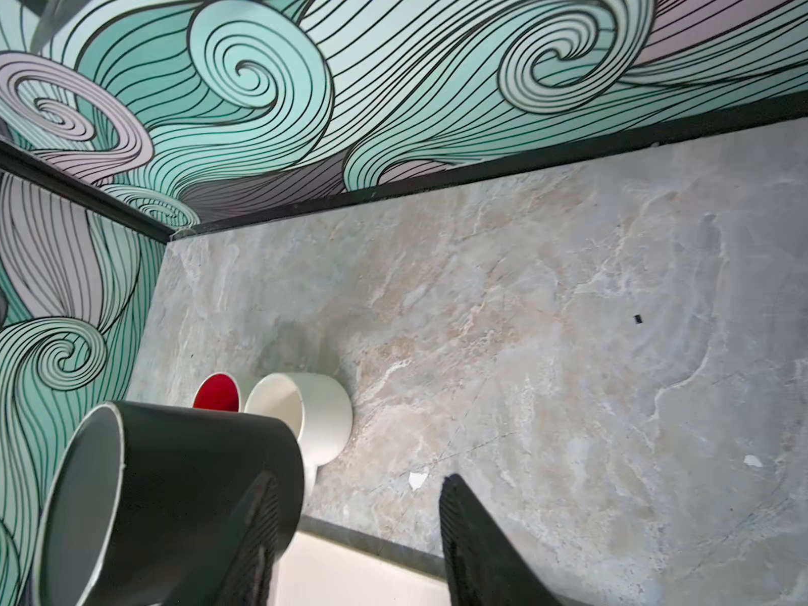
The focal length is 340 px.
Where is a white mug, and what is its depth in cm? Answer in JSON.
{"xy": [303, 398], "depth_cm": 32.8}
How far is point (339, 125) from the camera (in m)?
0.408
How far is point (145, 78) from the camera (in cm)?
38.1
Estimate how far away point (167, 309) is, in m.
0.634
